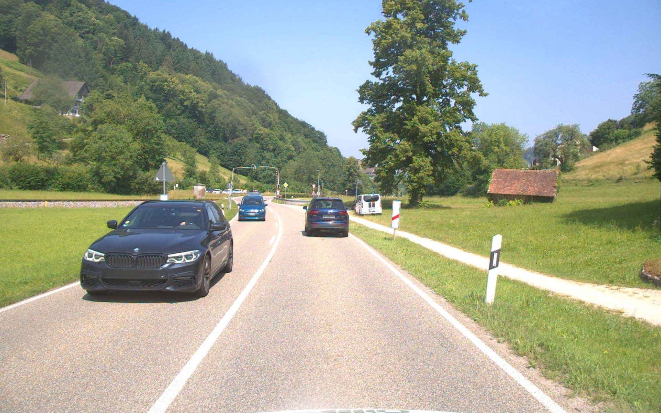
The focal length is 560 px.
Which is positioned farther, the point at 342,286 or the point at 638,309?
the point at 342,286

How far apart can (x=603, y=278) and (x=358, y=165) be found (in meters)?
52.3

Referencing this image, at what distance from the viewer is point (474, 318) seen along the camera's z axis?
752 centimetres

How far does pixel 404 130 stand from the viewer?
61.8m

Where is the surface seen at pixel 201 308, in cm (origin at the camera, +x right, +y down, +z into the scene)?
(-195, 145, 806)

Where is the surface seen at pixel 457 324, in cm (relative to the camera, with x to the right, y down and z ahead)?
(154, 147, 704)

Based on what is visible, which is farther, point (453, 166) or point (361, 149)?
point (453, 166)

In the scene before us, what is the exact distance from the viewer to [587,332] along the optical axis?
6.52 meters

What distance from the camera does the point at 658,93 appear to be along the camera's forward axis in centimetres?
2365

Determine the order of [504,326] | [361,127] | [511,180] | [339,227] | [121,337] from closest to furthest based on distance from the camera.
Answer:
[121,337], [504,326], [339,227], [511,180], [361,127]

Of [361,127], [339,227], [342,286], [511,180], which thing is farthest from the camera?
[361,127]

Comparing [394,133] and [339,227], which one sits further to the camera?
[394,133]

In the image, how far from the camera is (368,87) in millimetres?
65214

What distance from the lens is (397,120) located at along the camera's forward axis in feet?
202

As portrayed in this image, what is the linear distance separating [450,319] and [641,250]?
1132 cm

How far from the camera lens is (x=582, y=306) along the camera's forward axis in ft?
26.2

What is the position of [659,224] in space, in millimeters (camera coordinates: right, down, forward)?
(11735, 752, 20171)

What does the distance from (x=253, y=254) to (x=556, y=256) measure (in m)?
9.29

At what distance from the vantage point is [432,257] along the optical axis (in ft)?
51.1

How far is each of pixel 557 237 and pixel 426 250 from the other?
655 centimetres

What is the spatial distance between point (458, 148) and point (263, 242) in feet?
146

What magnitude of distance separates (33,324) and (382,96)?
60.4 meters

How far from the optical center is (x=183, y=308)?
314 inches
